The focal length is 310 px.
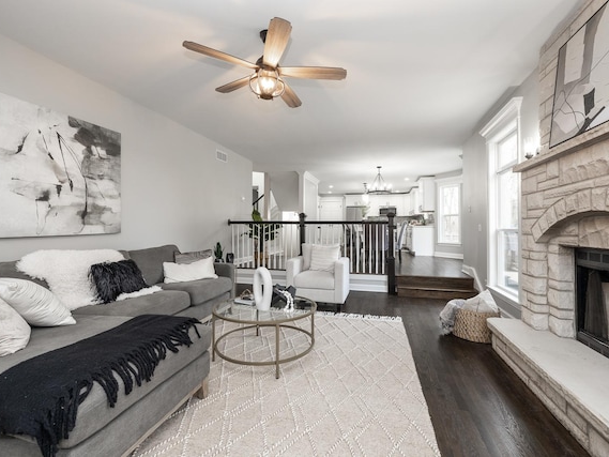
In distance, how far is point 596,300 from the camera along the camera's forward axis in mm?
2261

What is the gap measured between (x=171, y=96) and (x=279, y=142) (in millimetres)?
2361

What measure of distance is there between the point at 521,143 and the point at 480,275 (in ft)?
7.44

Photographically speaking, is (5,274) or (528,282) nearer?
(5,274)

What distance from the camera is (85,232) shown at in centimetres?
334

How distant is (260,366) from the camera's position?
2.59m

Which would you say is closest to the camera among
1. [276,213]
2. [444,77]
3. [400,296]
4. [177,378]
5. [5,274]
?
[177,378]

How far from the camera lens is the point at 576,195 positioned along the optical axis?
2.10 metres

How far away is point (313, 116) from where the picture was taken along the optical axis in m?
4.44

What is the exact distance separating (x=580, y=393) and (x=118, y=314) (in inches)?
126

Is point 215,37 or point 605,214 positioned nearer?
point 605,214

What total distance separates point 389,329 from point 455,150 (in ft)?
15.0

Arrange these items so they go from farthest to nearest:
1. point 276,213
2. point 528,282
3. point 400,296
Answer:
point 276,213, point 400,296, point 528,282

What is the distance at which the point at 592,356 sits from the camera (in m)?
2.07

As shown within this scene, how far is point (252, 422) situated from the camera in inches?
73.4

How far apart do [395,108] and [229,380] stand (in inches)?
149

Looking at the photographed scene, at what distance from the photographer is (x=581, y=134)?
6.53 feet

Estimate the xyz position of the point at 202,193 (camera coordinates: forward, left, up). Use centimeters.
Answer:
(556, 183, 64)

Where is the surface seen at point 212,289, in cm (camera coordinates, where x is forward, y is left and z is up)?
(368, 110, -73)

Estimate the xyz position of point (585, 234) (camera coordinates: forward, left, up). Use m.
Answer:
(2.17, -2.03, -0.05)

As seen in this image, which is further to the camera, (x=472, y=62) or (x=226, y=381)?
(x=472, y=62)

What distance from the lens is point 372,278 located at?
5422mm

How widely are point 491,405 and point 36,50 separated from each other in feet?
15.5
